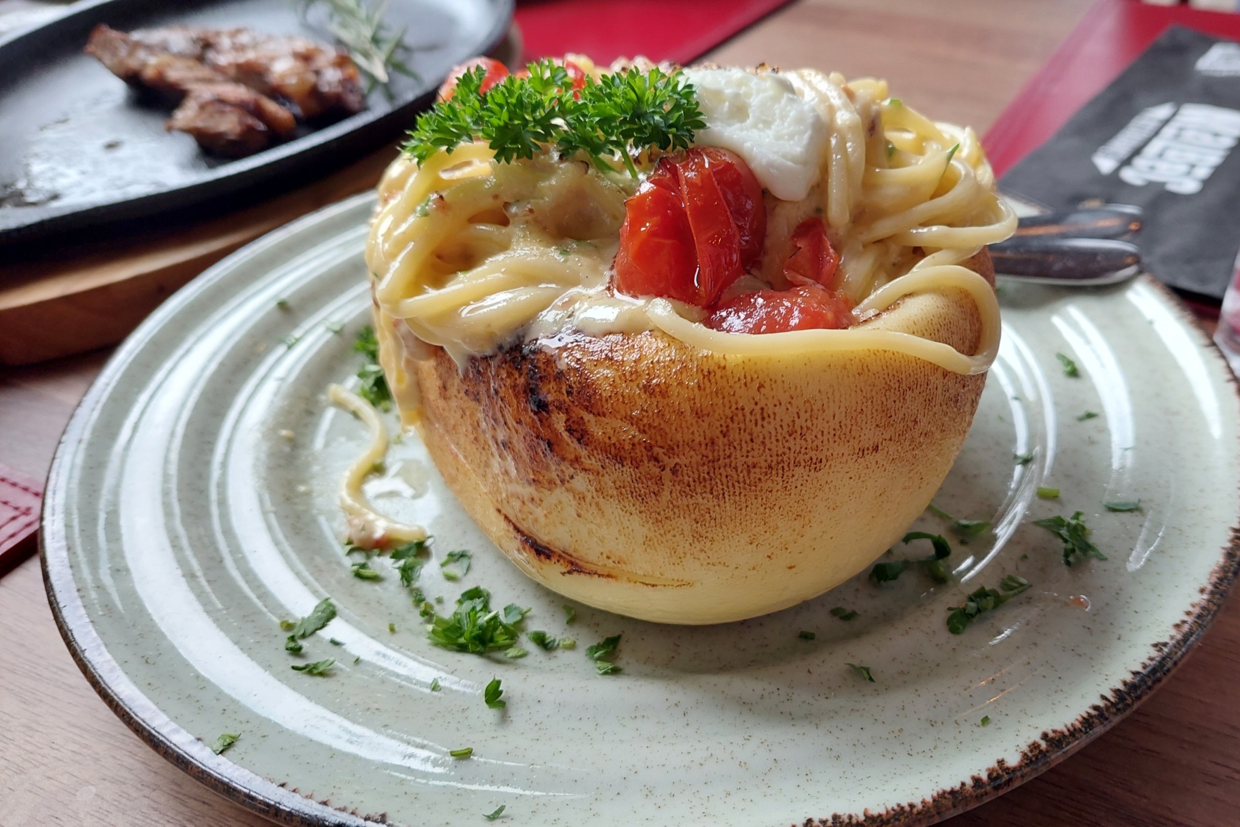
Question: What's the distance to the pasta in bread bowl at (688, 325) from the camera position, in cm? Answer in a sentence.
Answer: In this image, the depth of the pasta in bread bowl at (688, 325) is roughly 24.4 centimetres.

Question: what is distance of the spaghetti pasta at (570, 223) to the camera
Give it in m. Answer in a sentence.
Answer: In this image, the depth of the spaghetti pasta at (570, 223) is roughly 0.273 metres.

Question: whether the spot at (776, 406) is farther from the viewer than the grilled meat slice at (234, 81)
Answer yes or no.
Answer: No.

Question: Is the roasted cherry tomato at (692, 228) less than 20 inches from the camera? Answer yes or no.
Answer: Yes.

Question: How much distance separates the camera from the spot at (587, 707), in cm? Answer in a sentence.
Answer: The estimated depth of the spot at (587, 707) from the camera is 25.7 centimetres.

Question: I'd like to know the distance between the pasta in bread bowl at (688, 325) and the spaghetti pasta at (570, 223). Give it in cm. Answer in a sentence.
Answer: The vector from the pasta in bread bowl at (688, 325) to the spaghetti pasta at (570, 223) has a length of 4.6 centimetres.

